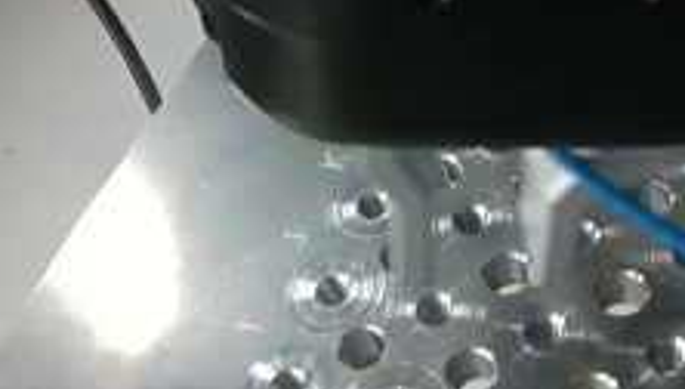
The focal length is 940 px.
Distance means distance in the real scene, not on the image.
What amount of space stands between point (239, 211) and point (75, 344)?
0.039 m

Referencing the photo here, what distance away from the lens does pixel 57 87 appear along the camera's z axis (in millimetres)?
1403

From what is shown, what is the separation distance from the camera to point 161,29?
55.27 inches

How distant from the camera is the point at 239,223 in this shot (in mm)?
188

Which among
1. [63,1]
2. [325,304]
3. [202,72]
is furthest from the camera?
[63,1]

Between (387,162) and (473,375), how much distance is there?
50mm

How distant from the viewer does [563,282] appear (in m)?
0.158

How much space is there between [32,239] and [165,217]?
1.085m

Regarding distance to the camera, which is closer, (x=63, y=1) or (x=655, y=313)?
(x=655, y=313)

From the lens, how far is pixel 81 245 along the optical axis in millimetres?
195

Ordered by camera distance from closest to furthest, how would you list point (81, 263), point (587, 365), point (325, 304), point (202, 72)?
point (587, 365) < point (325, 304) < point (81, 263) < point (202, 72)

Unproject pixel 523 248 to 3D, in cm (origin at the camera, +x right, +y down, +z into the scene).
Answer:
(3.2, 1.0, 16.4)

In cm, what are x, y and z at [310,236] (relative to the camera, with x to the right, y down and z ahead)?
(-0.6, 0.8, 18.1)

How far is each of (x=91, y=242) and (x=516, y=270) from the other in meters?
0.087

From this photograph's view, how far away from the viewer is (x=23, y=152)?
133.3 cm

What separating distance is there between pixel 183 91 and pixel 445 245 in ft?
0.262

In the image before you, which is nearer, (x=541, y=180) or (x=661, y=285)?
(x=661, y=285)

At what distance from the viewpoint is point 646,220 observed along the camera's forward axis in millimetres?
156

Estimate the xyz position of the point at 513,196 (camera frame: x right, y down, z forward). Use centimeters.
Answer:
(3.2, 0.0, 17.3)

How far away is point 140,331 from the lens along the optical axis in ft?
0.580

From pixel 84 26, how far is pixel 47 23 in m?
0.073

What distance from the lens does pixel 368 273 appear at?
17.1cm

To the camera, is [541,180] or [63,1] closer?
[541,180]
